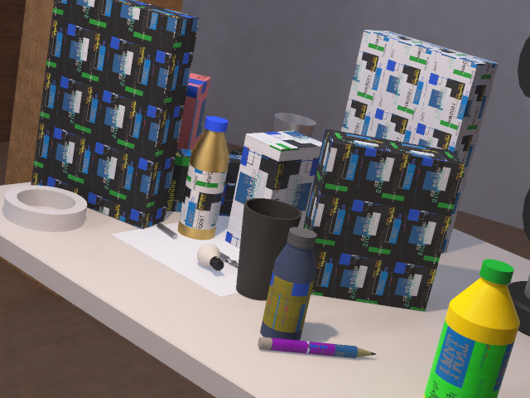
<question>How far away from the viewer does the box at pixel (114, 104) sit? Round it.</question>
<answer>1.2 metres</answer>
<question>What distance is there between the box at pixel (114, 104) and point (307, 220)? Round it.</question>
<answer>0.3 metres</answer>
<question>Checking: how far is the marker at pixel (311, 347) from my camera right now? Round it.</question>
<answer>1.0 metres</answer>
